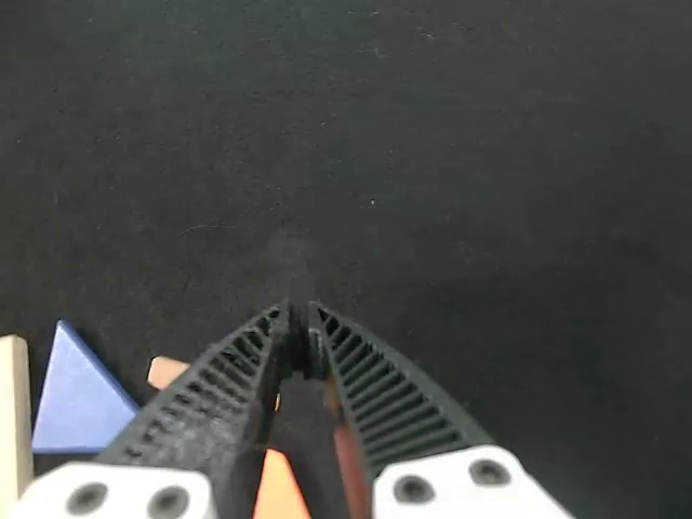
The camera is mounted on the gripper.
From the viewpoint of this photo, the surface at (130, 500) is 7.1 centimetres away.
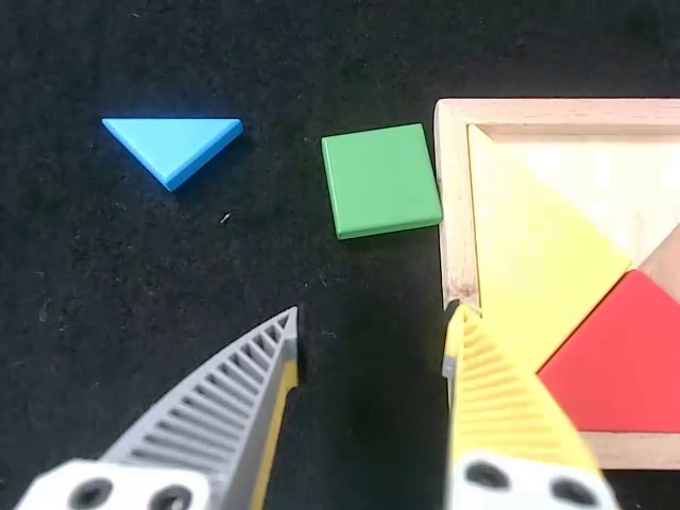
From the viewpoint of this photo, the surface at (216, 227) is 16.4 centimetres away.
